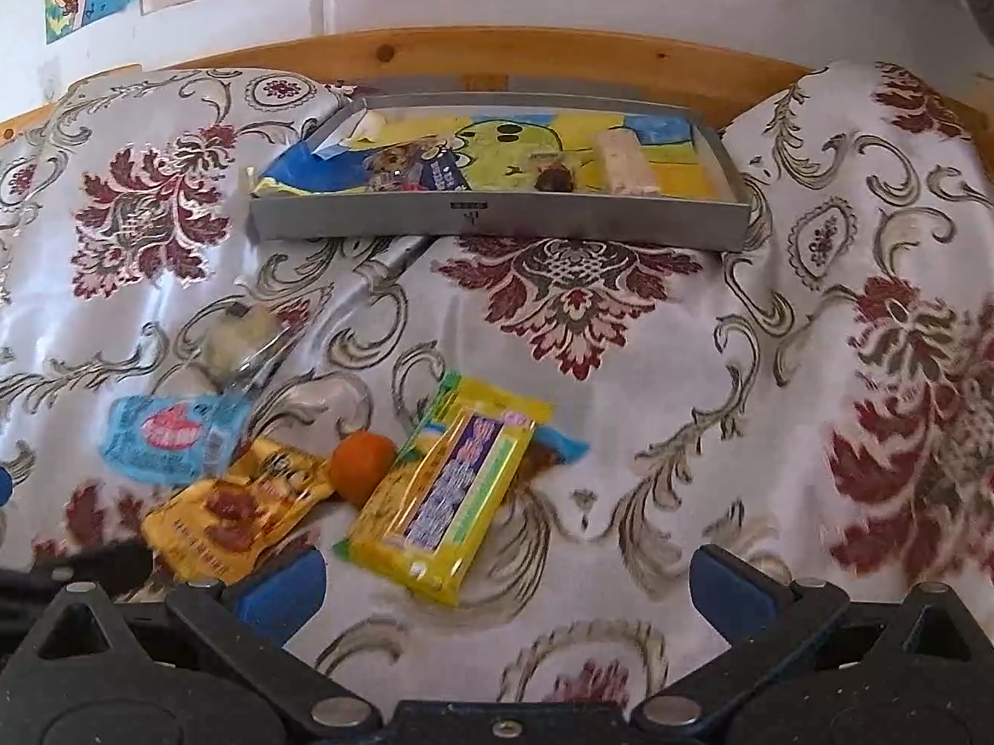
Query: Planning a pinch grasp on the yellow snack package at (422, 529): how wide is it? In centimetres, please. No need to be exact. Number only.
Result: 5
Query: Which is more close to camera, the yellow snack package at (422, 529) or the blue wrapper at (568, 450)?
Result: yellow snack package
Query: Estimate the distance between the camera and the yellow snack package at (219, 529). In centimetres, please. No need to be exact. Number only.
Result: 24
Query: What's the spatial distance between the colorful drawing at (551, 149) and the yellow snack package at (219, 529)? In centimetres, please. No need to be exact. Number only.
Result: 42
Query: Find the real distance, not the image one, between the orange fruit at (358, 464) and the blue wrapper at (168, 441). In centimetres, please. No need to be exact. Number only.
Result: 12
